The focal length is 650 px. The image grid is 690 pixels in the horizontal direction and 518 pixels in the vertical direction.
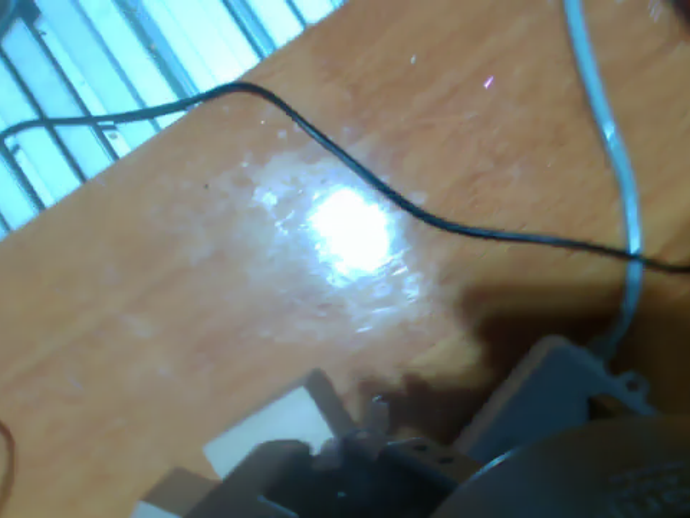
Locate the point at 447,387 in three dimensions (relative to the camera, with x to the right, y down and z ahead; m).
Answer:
(0.055, 0.069, 0.348)

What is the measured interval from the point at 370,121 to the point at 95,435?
0.224m

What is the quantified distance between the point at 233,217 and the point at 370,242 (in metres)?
0.076

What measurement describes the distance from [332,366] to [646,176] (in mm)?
199

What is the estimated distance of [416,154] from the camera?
355 mm

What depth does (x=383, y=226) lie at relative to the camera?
1.161 feet

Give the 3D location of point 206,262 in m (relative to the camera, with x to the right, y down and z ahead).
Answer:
(-0.075, 0.002, 0.357)

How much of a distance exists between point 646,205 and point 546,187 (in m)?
0.054

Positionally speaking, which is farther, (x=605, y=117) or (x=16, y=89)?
(x=16, y=89)

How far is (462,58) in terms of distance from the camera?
1.169 ft

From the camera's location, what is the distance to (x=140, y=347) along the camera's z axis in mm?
356

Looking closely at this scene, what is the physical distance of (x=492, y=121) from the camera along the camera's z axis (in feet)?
1.162

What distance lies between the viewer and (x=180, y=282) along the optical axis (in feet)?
1.172

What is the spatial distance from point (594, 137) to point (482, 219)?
0.076m

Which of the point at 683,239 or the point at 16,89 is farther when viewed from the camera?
the point at 16,89

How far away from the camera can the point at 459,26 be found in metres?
0.357

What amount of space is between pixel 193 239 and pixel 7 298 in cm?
10.4

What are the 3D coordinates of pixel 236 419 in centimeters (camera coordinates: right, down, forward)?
(-5.8, 8.6, 35.2)

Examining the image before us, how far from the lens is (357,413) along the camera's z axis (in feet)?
1.145

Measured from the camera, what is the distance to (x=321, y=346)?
352mm
